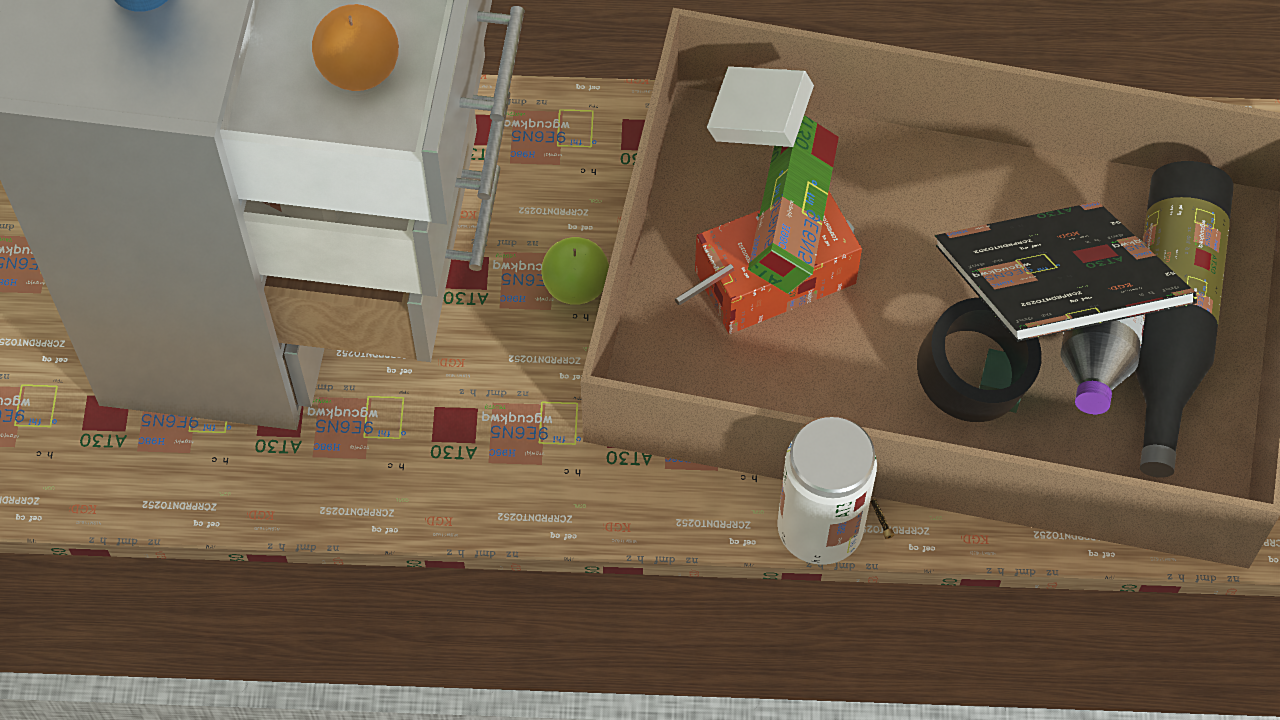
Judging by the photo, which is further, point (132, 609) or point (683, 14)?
point (132, 609)

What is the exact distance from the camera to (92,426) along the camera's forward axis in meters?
2.207

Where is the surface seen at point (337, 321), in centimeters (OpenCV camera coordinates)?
(-25.4, -3.2, 204.8)

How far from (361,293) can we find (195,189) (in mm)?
299

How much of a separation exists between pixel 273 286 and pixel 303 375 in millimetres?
85

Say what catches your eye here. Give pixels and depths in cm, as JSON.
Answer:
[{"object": "bottle", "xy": [1189, 331], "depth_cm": 216.6}]

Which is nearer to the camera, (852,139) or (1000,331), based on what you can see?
(1000,331)

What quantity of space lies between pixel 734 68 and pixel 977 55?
51.83 inches

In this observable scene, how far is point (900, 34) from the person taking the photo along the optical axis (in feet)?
11.541

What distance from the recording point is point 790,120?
7.246ft

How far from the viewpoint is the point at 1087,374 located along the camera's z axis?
2109mm

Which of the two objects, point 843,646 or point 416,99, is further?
point 843,646

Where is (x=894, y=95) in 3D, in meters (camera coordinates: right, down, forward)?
(0.242, -0.251, 2.313)

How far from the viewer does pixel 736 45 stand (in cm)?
229.5

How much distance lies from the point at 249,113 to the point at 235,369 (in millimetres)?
282

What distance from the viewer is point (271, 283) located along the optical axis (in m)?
2.122

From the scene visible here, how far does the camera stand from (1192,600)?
3115 millimetres

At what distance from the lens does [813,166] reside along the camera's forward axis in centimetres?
222.4
